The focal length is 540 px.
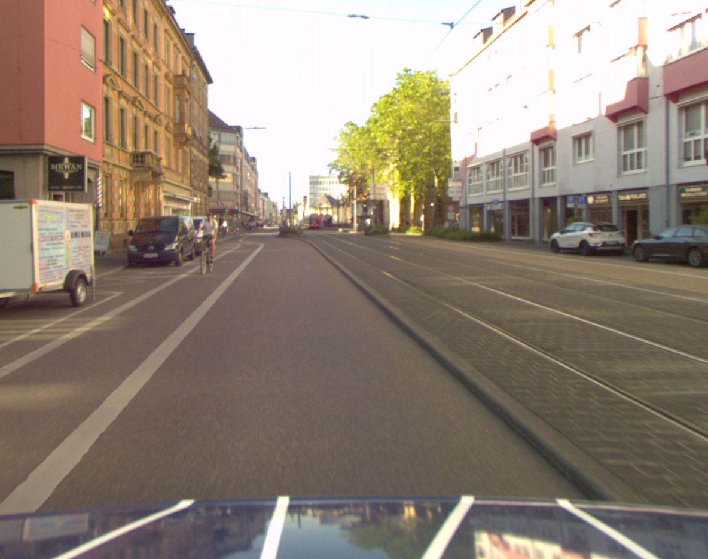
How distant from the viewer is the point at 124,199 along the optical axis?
88.4 ft

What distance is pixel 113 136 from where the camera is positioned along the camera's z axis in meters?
24.3

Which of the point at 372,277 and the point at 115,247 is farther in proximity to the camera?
the point at 115,247

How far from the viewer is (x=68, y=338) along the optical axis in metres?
7.94

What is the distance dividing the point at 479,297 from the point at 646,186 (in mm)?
16741

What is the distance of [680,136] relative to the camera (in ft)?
79.4

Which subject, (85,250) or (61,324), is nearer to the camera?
(61,324)

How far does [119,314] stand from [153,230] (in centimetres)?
1118

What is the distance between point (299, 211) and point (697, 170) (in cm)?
3934

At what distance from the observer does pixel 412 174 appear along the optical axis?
2396 inches

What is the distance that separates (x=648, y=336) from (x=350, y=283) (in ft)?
29.2

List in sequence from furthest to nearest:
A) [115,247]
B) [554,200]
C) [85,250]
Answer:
[554,200], [115,247], [85,250]

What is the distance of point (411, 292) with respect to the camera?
15.2 meters

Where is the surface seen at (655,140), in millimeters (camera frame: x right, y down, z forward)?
(13127, -6309, 25720)

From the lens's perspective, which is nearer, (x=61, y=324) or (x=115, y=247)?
(x=61, y=324)

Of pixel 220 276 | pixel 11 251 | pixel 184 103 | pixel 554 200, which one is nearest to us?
pixel 11 251

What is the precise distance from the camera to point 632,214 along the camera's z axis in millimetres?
27705

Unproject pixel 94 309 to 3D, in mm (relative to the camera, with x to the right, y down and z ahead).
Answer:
(-5318, 629, 10521)

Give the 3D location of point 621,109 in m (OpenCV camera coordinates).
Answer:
(12.43, -8.20, 27.15)

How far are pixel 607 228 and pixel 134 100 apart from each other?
2860cm

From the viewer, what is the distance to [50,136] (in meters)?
16.9

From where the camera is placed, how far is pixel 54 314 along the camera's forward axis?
33.1ft

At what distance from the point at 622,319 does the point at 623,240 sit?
1937 cm
